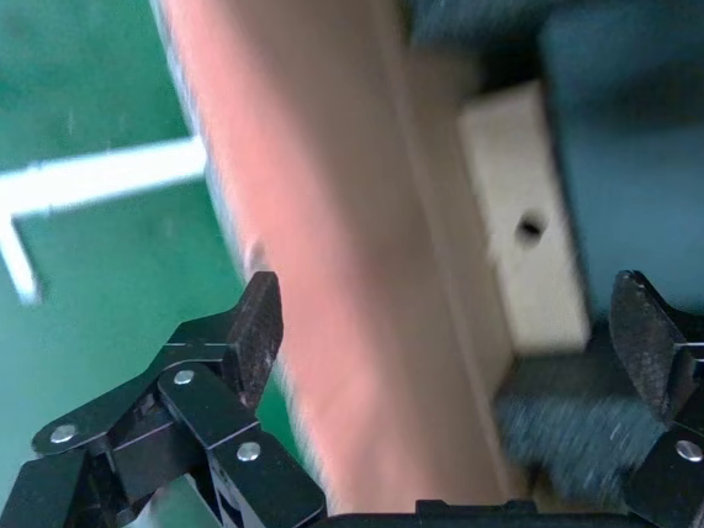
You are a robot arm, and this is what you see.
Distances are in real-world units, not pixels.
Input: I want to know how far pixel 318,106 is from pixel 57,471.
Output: approx. 0.176 m
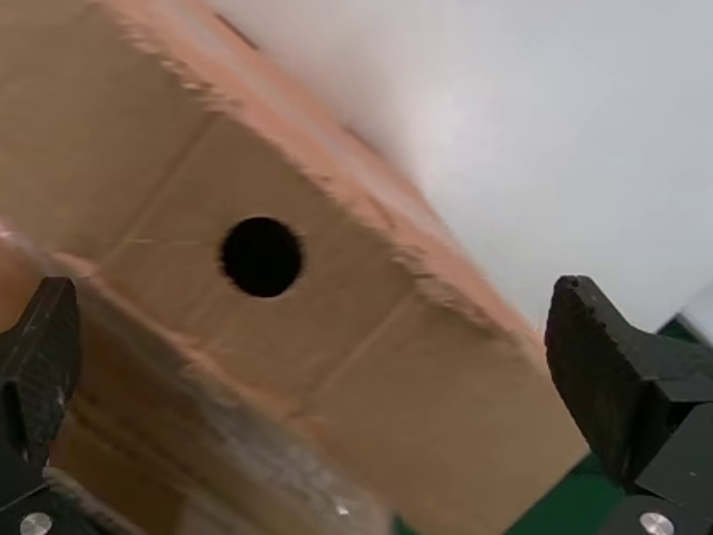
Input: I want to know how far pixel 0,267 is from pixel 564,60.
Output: approx. 0.306 m
